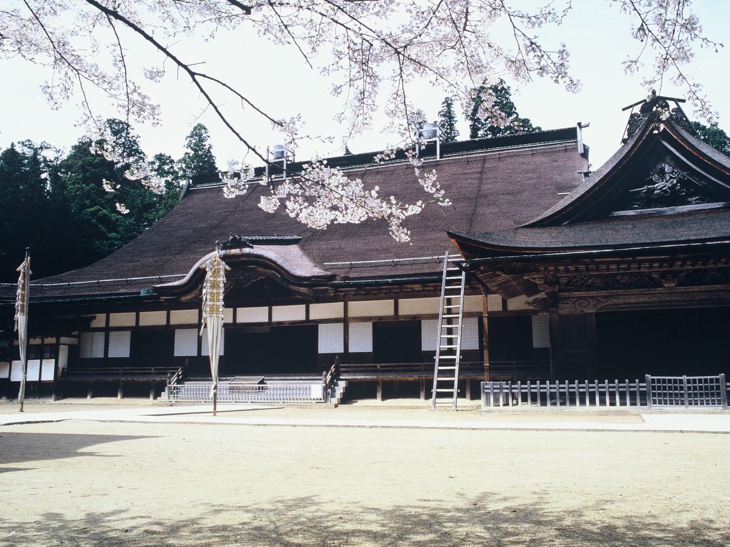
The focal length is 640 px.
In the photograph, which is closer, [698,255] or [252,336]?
[698,255]

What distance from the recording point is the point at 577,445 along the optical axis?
315 inches

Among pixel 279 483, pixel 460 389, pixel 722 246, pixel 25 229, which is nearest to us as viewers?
pixel 279 483

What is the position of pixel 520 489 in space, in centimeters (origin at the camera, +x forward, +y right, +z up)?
(502, 123, -170)

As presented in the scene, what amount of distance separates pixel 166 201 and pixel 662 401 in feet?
122

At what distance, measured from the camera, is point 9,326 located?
23524 mm

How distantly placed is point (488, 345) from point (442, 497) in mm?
11297

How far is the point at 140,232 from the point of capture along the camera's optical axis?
1580 inches

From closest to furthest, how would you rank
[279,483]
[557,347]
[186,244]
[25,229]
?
[279,483]
[557,347]
[186,244]
[25,229]

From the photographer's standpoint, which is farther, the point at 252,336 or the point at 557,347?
the point at 252,336

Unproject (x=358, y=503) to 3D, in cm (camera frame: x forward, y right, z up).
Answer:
(451, -5, -163)

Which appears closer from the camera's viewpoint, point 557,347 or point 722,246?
point 722,246

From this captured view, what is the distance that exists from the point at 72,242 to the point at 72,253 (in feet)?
2.11

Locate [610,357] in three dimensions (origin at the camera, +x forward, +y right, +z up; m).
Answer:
(15.76, 6.07, -2.08)

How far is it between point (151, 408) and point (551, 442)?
11414 mm

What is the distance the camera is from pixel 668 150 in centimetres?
1554

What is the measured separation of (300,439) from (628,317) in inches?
395

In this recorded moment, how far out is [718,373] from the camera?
15.1 m

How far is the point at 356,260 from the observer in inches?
783

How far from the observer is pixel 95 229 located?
38.1 m

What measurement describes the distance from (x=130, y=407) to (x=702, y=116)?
16.0m

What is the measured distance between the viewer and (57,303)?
21389mm

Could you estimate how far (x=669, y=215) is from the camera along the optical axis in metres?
15.3
